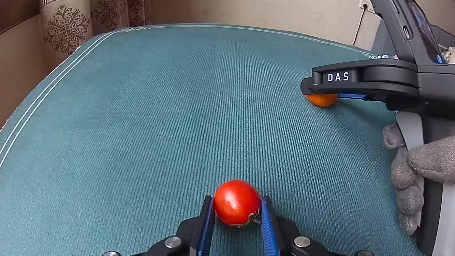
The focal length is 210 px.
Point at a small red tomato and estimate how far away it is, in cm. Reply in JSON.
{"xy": [237, 200], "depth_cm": 11.2}
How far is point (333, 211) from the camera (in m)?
0.141
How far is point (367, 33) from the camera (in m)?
1.275
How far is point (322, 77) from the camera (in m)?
0.150
